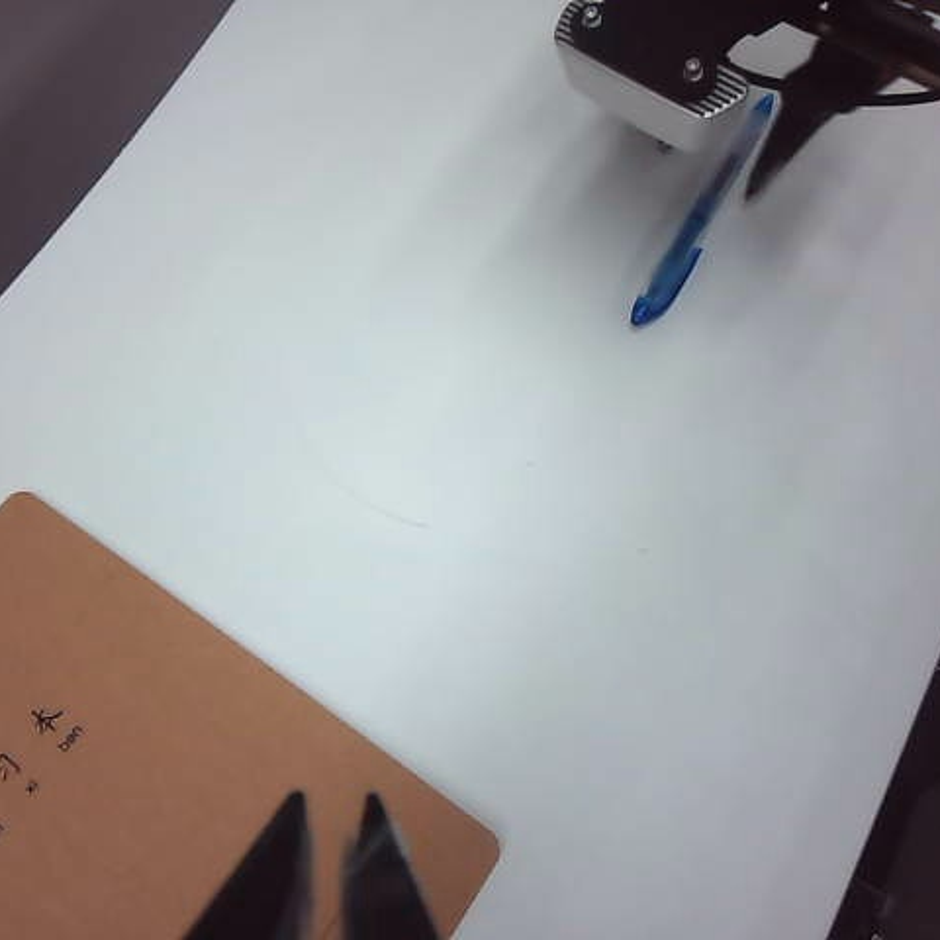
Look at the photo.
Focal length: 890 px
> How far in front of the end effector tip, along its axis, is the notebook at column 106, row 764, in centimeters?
Approx. 18.1 centimeters.
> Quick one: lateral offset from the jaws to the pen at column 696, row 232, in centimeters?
Roughly 13.5 centimeters right for the pen at column 696, row 232.
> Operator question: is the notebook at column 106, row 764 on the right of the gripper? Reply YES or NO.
NO.
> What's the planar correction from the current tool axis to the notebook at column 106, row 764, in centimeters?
Move the gripper 11.3 centimeters left and 18.6 centimeters down.
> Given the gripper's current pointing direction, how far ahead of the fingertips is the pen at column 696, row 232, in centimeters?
The pen at column 696, row 232 is 35.4 centimeters ahead.
